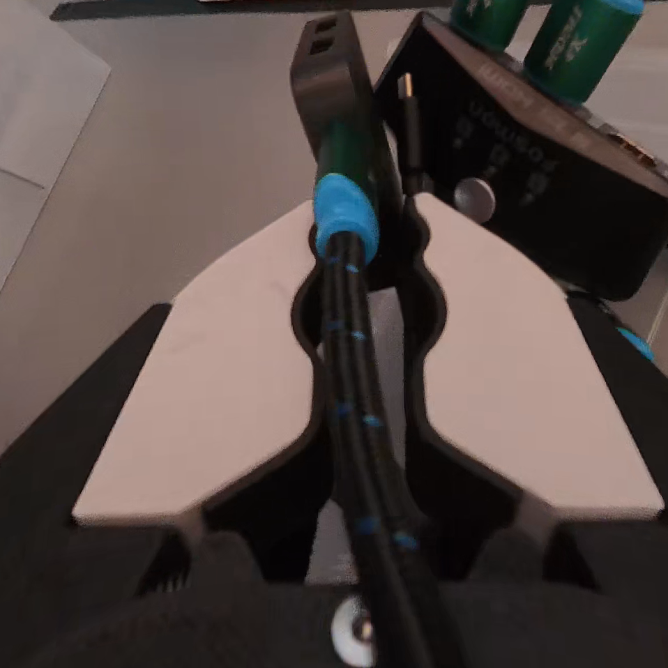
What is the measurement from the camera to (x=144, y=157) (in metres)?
0.450

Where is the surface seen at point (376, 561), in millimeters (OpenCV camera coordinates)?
(5, 22, 61)

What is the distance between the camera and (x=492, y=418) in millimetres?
76

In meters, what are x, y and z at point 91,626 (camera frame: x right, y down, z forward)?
(-0.021, 0.025, 0.058)

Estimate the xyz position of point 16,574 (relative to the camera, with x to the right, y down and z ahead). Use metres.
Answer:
(-0.032, 0.024, 0.066)

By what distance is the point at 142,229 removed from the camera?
16.80 inches

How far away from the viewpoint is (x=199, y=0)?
45.5 cm

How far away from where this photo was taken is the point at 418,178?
0.152 metres

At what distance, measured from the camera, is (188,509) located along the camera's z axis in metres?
0.070

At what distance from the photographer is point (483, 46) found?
0.139m

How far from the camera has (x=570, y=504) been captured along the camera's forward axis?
6.7 centimetres

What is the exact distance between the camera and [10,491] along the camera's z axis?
7.3 cm
